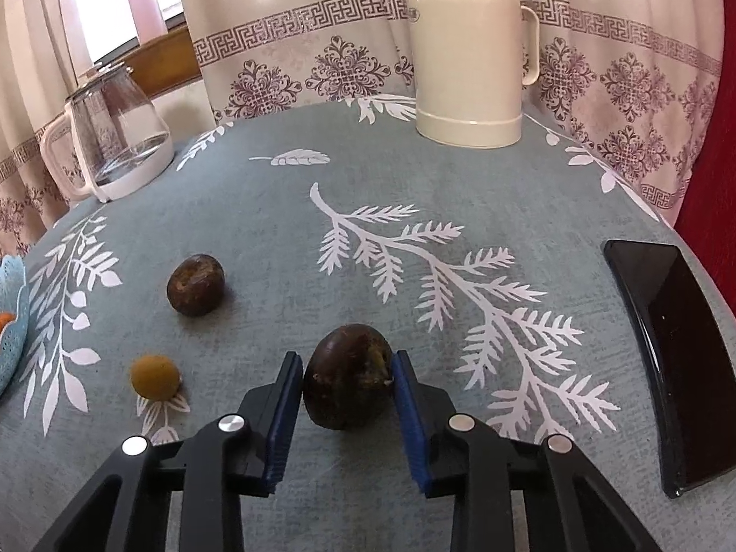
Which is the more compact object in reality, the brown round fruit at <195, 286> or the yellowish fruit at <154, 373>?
yellowish fruit
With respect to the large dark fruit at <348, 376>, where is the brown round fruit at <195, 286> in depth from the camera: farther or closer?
farther
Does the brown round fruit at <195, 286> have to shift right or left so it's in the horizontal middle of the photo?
right
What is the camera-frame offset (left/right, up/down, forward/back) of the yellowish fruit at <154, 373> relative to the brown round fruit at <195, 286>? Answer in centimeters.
left by 0.7, then down by 4.4, then back by 4.3
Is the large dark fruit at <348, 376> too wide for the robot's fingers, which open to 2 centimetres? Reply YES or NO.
YES.
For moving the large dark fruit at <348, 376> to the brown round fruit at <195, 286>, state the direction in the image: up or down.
up
